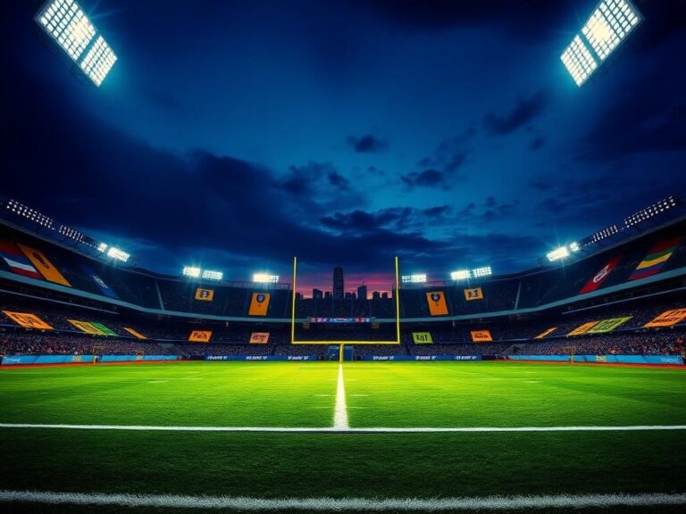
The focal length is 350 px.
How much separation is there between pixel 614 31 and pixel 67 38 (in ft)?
100

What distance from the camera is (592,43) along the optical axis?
66.7 ft

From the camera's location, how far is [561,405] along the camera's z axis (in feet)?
21.3

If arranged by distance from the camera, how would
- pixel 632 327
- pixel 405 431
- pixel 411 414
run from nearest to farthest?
pixel 405 431 < pixel 411 414 < pixel 632 327

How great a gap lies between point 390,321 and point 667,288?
36.2m

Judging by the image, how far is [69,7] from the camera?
19.1 metres

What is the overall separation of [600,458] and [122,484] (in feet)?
13.6

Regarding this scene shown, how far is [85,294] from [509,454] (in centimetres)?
4848

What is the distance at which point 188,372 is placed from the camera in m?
19.0

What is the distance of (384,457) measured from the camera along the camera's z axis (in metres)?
3.33

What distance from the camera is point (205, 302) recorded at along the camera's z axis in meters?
60.1

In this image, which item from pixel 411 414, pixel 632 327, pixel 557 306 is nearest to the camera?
pixel 411 414

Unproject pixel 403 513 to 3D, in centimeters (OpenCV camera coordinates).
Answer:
(38, 161, 217)

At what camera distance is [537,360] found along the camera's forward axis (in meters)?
42.8

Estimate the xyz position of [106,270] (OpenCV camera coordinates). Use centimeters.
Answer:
(-3477, 204, 5081)

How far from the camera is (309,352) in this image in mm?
54031

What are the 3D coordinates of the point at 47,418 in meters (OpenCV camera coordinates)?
(-4.43, 2.43, 5.18)

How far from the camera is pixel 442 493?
2.45 meters

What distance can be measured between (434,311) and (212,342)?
3758cm

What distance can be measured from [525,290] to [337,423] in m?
59.1

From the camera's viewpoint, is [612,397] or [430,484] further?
[612,397]

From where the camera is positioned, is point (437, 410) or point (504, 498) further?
point (437, 410)

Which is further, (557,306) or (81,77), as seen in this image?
(557,306)
